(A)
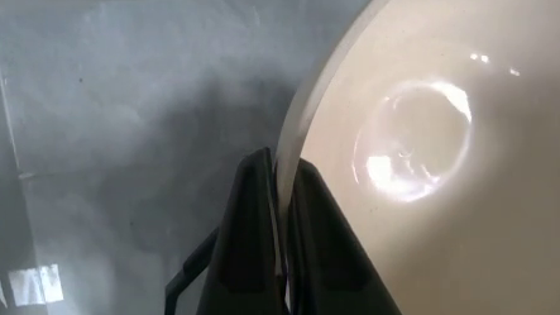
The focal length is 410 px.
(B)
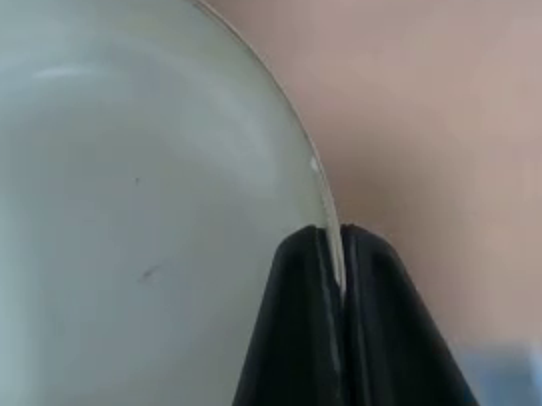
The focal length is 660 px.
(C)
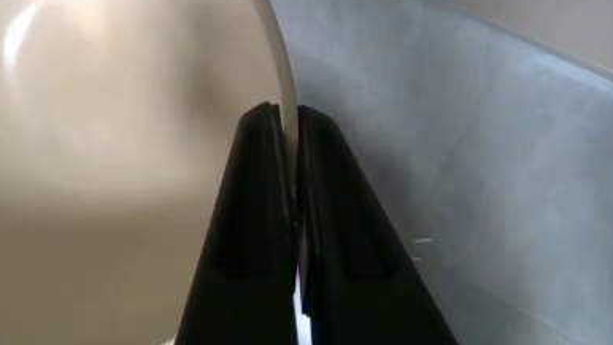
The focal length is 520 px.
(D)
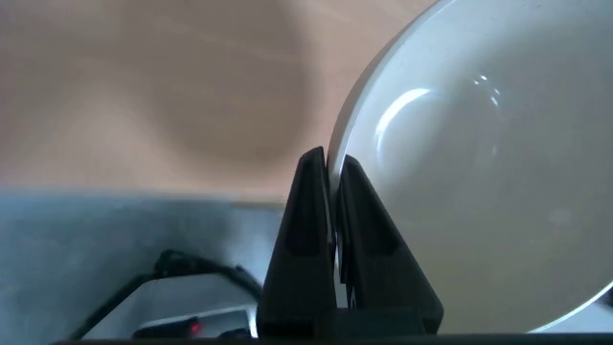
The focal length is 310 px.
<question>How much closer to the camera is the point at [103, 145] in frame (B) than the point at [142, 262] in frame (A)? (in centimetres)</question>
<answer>48.2 centimeters</answer>
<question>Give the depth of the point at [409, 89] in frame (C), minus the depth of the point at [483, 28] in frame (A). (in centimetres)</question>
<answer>46.0 centimeters</answer>
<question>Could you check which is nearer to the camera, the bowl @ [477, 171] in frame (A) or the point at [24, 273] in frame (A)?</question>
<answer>the bowl @ [477, 171] in frame (A)</answer>
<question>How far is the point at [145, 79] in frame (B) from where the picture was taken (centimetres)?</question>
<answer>15.9 centimeters</answer>
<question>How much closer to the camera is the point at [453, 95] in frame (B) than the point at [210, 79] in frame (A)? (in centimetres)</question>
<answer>42.8 centimeters</answer>
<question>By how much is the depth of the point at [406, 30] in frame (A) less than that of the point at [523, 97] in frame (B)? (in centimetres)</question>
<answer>2.9 centimeters</answer>
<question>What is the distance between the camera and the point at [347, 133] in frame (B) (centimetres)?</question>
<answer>18.0 centimeters</answer>
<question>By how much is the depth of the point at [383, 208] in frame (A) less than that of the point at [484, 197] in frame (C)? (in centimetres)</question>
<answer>43.8 centimeters</answer>
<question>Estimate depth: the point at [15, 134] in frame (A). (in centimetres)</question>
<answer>57.0 centimeters</answer>
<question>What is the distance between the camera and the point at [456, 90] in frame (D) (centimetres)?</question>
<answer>15.5 centimeters</answer>
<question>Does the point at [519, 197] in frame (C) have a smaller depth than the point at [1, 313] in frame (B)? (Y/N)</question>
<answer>N</answer>
